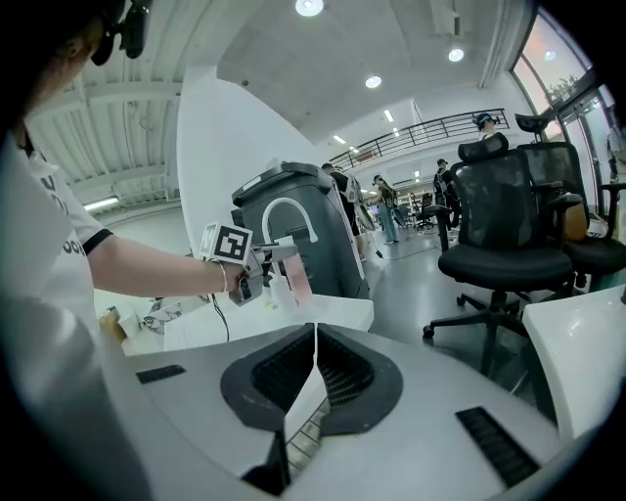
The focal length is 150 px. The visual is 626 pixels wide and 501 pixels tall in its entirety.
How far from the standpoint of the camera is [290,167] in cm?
60.1

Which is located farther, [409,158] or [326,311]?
[409,158]

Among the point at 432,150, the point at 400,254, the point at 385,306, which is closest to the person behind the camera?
the point at 385,306

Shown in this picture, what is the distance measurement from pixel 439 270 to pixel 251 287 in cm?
182.4

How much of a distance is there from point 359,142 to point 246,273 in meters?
6.518

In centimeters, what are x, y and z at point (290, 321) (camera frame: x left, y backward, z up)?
(7.2, -40.2, -20.6)

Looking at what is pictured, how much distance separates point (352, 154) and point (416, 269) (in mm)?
5401

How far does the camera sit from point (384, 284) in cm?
145.4

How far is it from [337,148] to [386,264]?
5.387 meters

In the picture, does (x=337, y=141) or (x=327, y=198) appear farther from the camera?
(x=337, y=141)

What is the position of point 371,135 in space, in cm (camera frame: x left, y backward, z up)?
(-208.8, -455.4, 435.2)

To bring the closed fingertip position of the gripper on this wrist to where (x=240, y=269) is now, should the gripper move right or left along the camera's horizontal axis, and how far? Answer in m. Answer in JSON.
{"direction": "left", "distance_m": 0.136}

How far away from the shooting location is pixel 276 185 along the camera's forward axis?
67.7 cm

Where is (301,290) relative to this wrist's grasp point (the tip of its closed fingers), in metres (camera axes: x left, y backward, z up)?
(0.030, -0.276, -0.052)

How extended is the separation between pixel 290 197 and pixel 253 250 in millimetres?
475

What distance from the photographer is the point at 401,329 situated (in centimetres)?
79.0

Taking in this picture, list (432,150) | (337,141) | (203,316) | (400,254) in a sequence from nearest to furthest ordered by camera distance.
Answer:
(203,316), (400,254), (432,150), (337,141)

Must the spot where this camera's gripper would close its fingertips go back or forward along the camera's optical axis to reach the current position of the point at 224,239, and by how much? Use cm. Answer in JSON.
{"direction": "forward", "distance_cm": 11.9}

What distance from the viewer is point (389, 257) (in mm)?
2230

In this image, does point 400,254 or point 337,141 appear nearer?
point 400,254

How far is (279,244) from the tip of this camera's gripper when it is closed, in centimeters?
28.9

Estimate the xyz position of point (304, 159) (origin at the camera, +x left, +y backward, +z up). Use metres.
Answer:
(0.220, -2.646, 1.794)

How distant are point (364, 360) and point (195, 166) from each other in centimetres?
103.1

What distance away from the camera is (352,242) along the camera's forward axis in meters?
0.976

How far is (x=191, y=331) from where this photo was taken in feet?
1.389

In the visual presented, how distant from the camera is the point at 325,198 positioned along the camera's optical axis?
0.716 metres

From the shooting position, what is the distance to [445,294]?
3.077 feet
